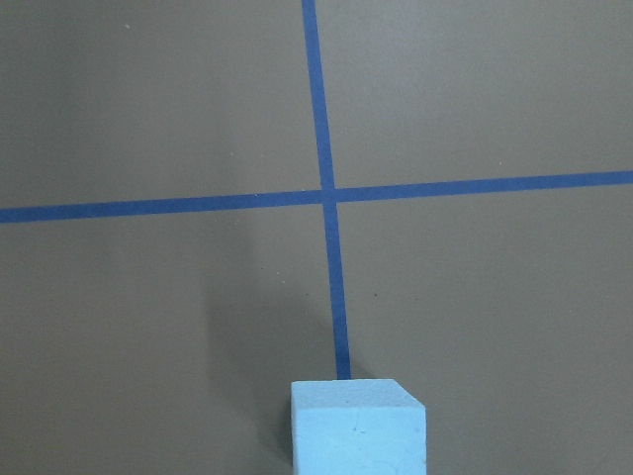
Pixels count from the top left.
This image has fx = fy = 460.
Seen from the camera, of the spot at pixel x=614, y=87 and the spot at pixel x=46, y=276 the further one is the spot at pixel x=614, y=87.
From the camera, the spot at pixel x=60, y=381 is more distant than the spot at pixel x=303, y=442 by 8.4 centimetres.
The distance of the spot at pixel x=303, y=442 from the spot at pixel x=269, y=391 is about 9.9 centimetres.
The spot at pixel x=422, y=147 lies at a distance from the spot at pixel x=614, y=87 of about 16.5 centimetres.
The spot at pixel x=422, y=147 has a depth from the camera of 34.2 centimetres.
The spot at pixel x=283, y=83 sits 33.6 centimetres from the camera.
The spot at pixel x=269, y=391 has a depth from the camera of 31.8 centimetres.
